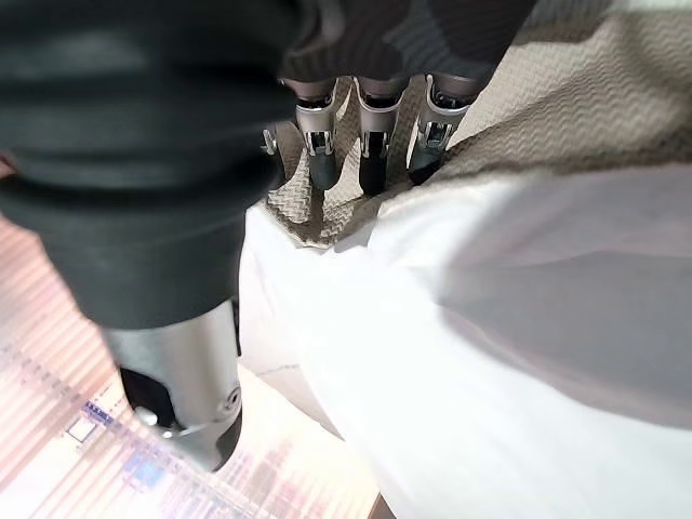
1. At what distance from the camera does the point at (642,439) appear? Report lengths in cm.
It's 15.0 centimeters away.
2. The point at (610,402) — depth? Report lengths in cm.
Estimated at 14.9 centimeters.
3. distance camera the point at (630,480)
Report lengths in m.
About 0.159 meters.
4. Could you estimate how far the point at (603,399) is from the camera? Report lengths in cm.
15.1 centimeters.
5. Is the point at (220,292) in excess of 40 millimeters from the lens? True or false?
true
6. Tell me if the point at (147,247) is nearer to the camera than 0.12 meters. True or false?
true
